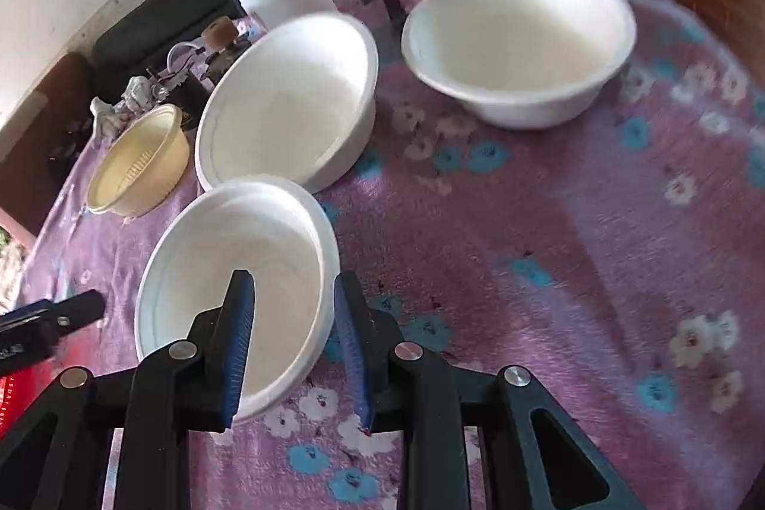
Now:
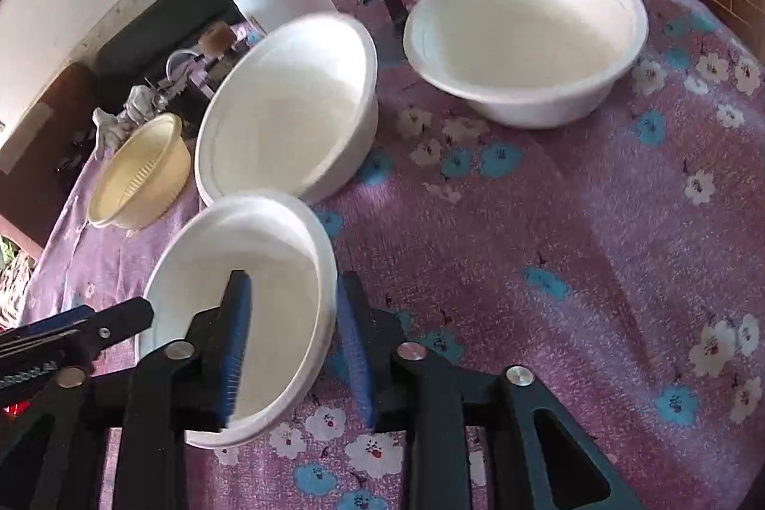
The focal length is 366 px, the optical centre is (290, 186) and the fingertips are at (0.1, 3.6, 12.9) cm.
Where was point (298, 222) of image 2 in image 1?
[298, 207]
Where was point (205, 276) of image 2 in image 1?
[203, 260]
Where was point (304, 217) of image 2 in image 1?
[304, 203]
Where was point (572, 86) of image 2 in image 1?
[561, 90]
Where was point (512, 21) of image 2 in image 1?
[507, 26]
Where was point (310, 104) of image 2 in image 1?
[310, 99]
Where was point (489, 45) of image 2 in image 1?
[484, 48]
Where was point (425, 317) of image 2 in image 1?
[415, 303]
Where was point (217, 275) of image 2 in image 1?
[215, 255]
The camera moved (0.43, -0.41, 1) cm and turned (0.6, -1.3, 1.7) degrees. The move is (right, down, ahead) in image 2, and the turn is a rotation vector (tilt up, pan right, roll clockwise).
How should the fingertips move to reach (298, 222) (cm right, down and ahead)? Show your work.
Match in image 1: (298, 207)
Lens distortion: too large to triangulate
Estimated depth ≈ 16.1 cm
Right of the camera = (x − centre x) × depth ÷ focal length = (298 − 290) × 16.1 ÷ 366 = 0.4 cm
Down from the camera = (y − centre y) × depth ÷ focal length = (222 − 186) × 16.1 ÷ 366 = 1.6 cm
Offset = (right, down, depth) − fingertips = (0.4, 1.6, 16.1) − (0.1, 3.6, 12.9) = (0.3, -2.0, 3.2) cm
If I closed now, would that point be between the fingertips? no
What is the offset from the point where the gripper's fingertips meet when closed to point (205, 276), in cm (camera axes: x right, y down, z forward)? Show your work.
Match in image 1: (203, 260)
Lens distortion: too large to triangulate
Estimated depth ≈ 21.2 cm
Right of the camera ≈ -5.1 cm
Down from the camera ≈ 5.5 cm
Offset = (right, down, depth) − fingertips = (-5.1, 5.5, 21.2) − (0.1, 3.6, 12.9) = (-5.2, 1.9, 8.3) cm
If I closed now, would that point be between the fingertips? no
